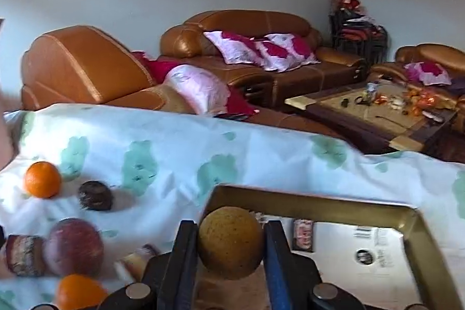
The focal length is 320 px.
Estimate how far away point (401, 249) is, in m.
0.271
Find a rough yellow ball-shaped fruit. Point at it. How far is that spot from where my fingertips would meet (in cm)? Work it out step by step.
Where the fingertips would meet: pixel (230, 235), depth ≈ 12.9 cm
Rough yellow ball-shaped fruit: pixel (230, 239), depth ≈ 11.1 cm
Ahead = object depth - fingertip depth = 11.1 - 12.9 = -1.8 cm
Right of the fingertips ≈ 0.0 cm
Down from the fingertips ≈ -0.4 cm
Total distance = √(ahead² + right² + down²) = √((-1.8)² + 0.0² + (-0.4)²) = 1.8 cm
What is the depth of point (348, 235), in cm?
28.8
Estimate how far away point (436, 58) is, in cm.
311.2
